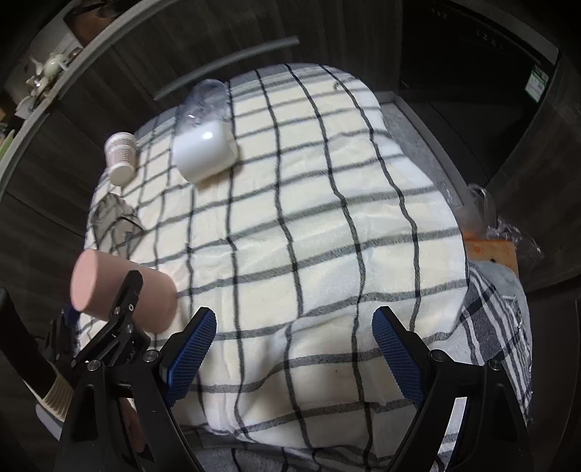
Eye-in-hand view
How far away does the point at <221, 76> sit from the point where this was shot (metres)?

0.630 metres.

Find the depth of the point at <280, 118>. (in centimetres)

28.3 centimetres.

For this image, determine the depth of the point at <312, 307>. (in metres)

0.188 metres.

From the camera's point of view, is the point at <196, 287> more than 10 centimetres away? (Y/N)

Y.

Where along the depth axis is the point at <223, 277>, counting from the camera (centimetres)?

21.9 centimetres.

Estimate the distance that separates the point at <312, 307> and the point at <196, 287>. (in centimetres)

12.4 centimetres.

